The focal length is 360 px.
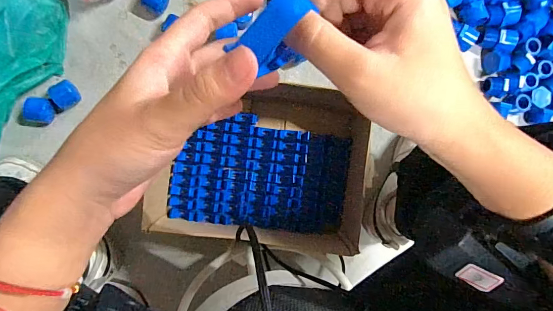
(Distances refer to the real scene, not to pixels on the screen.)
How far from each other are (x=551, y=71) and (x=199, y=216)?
0.66m

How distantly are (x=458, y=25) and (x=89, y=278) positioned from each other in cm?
69.8

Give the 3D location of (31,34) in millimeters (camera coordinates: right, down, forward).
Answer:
(-370, -183, 551)

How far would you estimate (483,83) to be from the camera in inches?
25.27

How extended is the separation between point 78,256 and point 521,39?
73.0cm

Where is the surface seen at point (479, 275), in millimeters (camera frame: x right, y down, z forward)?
(114, 68, 205)

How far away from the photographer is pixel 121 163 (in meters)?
0.15

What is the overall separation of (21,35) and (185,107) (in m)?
0.55

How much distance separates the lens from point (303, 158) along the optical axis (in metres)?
0.59

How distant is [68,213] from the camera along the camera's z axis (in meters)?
0.16

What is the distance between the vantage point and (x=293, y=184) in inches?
23.35

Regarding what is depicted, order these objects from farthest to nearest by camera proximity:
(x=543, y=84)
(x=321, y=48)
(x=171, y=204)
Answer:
1. (x=543, y=84)
2. (x=171, y=204)
3. (x=321, y=48)

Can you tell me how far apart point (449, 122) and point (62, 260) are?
183mm

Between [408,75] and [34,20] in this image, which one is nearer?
[408,75]

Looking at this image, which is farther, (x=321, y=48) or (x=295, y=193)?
(x=295, y=193)

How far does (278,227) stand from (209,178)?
0.450 feet

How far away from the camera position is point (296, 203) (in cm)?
59.3

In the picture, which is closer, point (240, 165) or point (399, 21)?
point (399, 21)

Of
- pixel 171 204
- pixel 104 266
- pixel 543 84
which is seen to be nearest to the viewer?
pixel 104 266

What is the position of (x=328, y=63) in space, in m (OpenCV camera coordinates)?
(0.022, -0.039, 0.154)

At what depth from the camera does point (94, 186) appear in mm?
158

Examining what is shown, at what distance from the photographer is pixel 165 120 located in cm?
14.6

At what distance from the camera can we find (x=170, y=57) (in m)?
0.18
